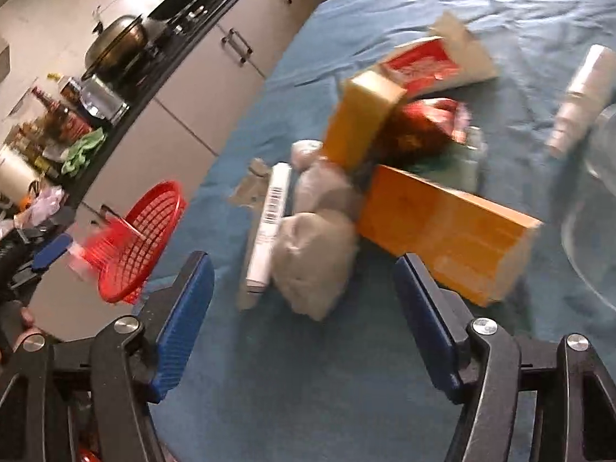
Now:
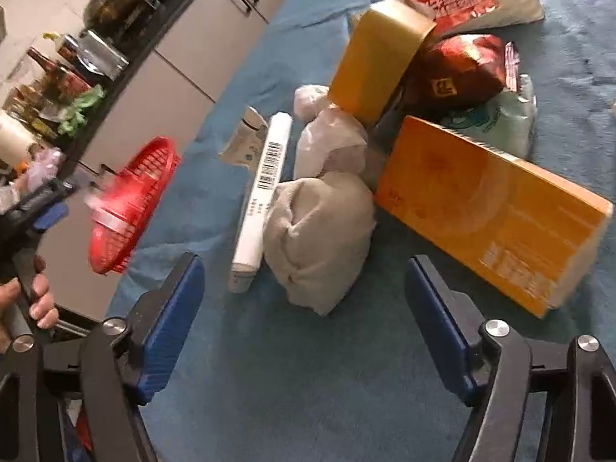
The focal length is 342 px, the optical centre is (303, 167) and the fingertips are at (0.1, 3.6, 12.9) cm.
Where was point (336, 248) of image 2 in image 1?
[328, 266]
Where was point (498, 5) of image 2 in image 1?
[459, 68]
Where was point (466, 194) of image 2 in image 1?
[424, 221]
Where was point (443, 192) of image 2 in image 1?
[407, 221]
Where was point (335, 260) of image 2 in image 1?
[328, 276]
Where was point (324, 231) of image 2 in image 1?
[319, 252]
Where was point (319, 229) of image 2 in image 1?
[315, 251]
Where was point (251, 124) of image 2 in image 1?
[257, 172]
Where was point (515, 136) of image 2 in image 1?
[464, 176]
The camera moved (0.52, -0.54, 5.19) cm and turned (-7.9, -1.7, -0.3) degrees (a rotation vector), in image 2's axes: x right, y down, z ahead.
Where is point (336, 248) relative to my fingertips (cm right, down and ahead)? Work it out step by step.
Same point in image 1: (328, 266)
Lens distortion: small
Corrected for the turn = (328, 266) rotated by (7.9, 1.7, 0.3) degrees = (337, 217)
Parallax in y = 217 − 248 = -31 px
Pixels from centre = 217 − 167 = 50 px
Depth = (focal length × move down − pixels from centre × move ahead) ÷ parallax = (342 × (-0.54) − 50 × 5.19) ÷ (-31) = (-184.68 − 259.5) ÷ (-31) = -444.18 ÷ (-31) = 14.3 cm
Right of the camera = (x − centre x) × depth ÷ focal length = (336 − 303) × 14.3 ÷ 342 = 1.4 cm
Down from the camera = (y − centre y) × depth ÷ focal length = (248 − 167) × 14.3 ÷ 342 = 3.4 cm
From the fingertips = (right, down, depth) − fingertips = (1.4, 3.4, 14.3) − (0.1, 3.6, 12.9) = (1.3, -0.2, 1.4) cm
Would the fingertips close on that exact spot? maybe
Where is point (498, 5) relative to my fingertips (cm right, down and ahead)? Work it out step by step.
Same point in image 1: (459, 68)
Lens distortion: too large to triangulate
Depth by eye ≈ 18.8 cm
Right of the camera ≈ 13.4 cm
Down from the camera ≈ -11.2 cm
From the fingertips = (right, down, depth) − fingertips = (13.4, -11.2, 18.8) − (0.1, 3.6, 12.9) = (13.3, -14.8, 5.9) cm
Would the fingertips close on that exact spot? no
